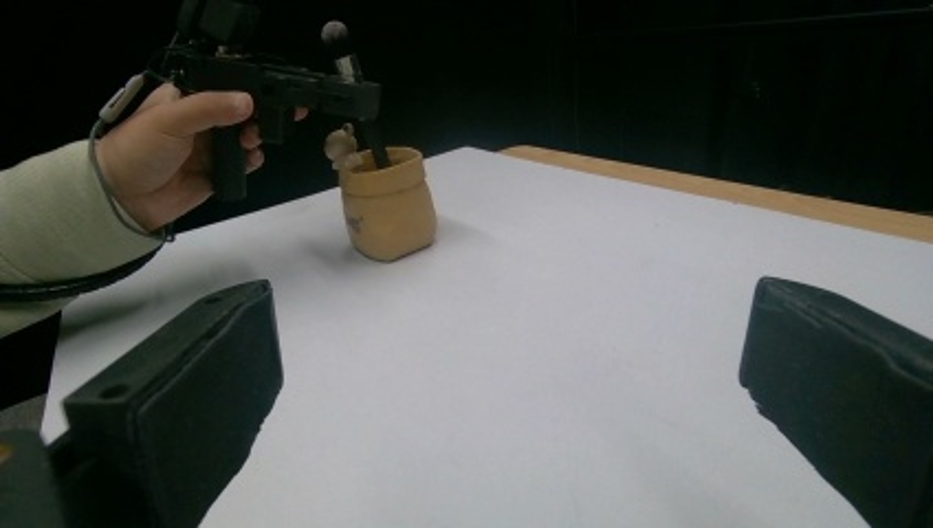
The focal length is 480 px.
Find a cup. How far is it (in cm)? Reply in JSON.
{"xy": [390, 214], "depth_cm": 38.1}
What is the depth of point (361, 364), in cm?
28.3
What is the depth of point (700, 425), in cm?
21.1
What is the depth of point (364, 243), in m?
0.396
